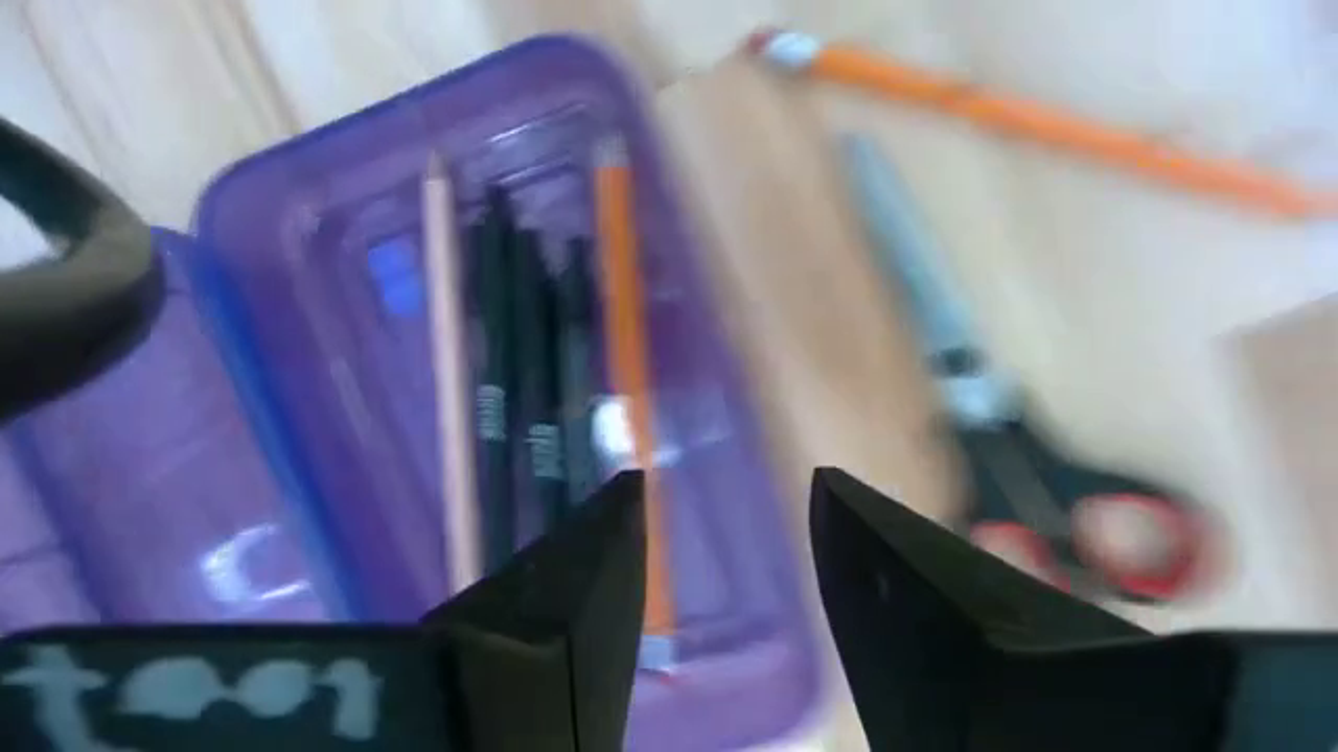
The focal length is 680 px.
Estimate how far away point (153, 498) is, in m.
0.253
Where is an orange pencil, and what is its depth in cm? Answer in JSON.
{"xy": [619, 268], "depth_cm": 21.6}
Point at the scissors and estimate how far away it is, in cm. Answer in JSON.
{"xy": [1083, 525], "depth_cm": 21.5}
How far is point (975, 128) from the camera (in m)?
0.207
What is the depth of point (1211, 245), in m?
0.206
